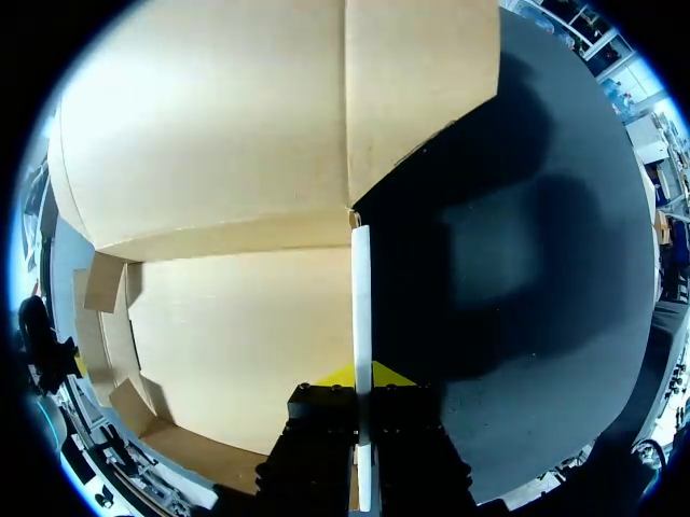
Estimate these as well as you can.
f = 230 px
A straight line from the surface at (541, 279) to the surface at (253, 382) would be 19.9 centimetres long.
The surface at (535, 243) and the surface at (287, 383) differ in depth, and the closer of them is the surface at (535, 243).
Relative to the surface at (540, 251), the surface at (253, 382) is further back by 2.4 centimetres.
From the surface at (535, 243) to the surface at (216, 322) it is 20.7 centimetres.
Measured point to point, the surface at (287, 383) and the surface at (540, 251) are 18.1 centimetres apart.
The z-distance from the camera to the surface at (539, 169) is 10.5 centimetres.
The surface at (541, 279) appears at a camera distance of 10.7 centimetres.
